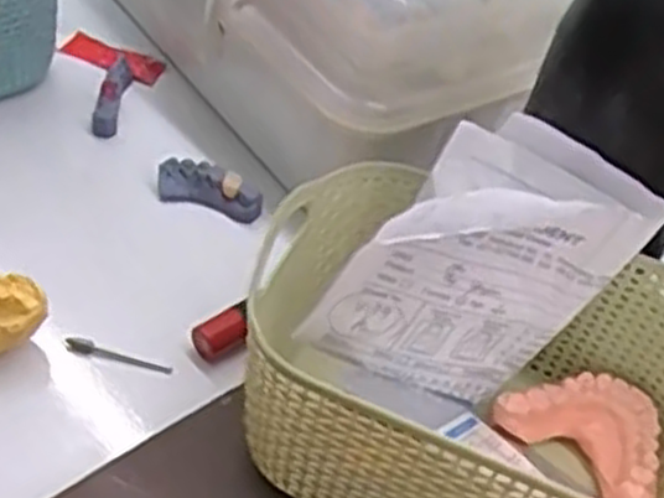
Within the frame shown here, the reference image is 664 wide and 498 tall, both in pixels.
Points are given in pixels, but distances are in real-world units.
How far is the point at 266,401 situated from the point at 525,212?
0.106 meters

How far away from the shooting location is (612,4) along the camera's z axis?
0.339 meters

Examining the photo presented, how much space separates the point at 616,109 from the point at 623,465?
133 mm

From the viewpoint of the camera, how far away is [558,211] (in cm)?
33.1

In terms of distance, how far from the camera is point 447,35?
1.387 ft

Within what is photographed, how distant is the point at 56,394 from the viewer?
392 millimetres

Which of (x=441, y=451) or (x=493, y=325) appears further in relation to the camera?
(x=493, y=325)

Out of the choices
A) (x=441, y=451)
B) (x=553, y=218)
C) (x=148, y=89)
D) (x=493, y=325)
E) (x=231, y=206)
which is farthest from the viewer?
(x=148, y=89)

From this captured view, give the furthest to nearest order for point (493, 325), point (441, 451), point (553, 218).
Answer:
point (493, 325), point (553, 218), point (441, 451)

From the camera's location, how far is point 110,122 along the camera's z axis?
0.489 m

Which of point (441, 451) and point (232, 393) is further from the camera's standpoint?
point (232, 393)

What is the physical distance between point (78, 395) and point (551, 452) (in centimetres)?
19.1

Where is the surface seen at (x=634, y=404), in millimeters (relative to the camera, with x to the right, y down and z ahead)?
(118, 61, 392)

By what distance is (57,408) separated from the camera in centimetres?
38.7

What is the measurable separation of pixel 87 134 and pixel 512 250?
0.247 metres

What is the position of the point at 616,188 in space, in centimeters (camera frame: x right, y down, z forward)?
(9.6, -2.0, 34.6)

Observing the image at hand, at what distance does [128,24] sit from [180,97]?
0.118m

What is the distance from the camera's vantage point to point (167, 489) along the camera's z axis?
1.163 feet

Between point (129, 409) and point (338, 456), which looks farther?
point (129, 409)

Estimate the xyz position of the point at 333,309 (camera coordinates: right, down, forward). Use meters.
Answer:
(0.001, 0.022, 0.355)

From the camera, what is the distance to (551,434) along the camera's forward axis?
393mm

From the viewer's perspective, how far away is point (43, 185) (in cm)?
49.6
